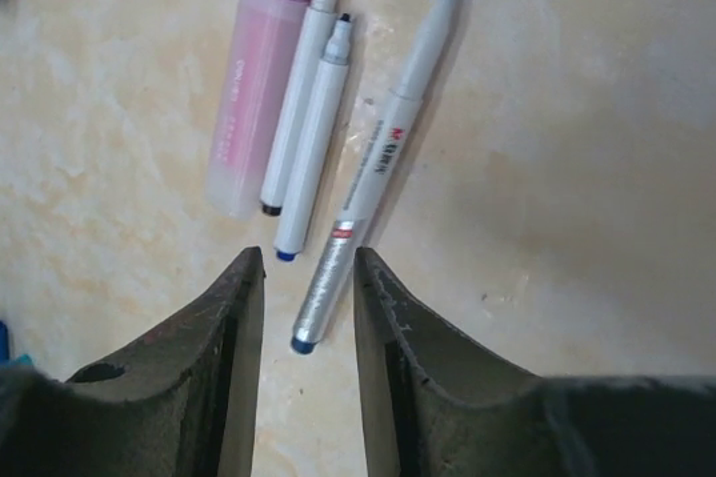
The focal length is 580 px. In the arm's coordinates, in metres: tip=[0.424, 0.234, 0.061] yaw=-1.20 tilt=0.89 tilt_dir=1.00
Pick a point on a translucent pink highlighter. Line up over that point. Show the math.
Translucent pink highlighter: at (254, 80)
Going straight down, the gripper lands at: (386, 224)
Gap right in the image ≈ -0.041 m
Gap up in the image ≈ 0.044 m
Image right, in the arm's axes = (cos(yaw), sin(yaw)) = (cos(-1.20), sin(-1.20)) = (0.362, -0.932)
Image up, in the arm's axes = (-sin(yaw), cos(yaw)) = (0.932, 0.362)
Move = gap right · image right + gap up · image up = -0.041 · (0.362, -0.932) + 0.044 · (0.932, 0.362) = (0.026, 0.054) m
Goal = tip + move = (0.424, 0.234) + (0.026, 0.054) = (0.450, 0.288) m
Distance to move = √(0.026² + 0.054²) = 0.060 m
Lined up already (within 0.02 m)? 0.060 ≥ 0.02, so no
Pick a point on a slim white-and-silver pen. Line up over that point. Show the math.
Slim white-and-silver pen: at (380, 153)
Going straight down, the gripper lands at: (386, 224)
Gap right in the image ≈ 0.002 m
Gap up in the image ≈ 0.024 m
Image right, in the arm's axes = (cos(yaw), sin(yaw)) = (cos(-1.20), sin(-1.20)) = (0.362, -0.932)
Image up, in the arm's axes = (-sin(yaw), cos(yaw)) = (0.932, 0.362)
Move = gap right · image right + gap up · image up = 0.002 · (0.362, -0.932) + 0.024 · (0.932, 0.362) = (0.023, 0.007) m
Goal = tip + move = (0.424, 0.234) + (0.023, 0.007) = (0.447, 0.241) m
Distance to move = √(0.023² + 0.007²) = 0.024 m
Lined up already (within 0.02 m)? 0.024 ≥ 0.02, so no
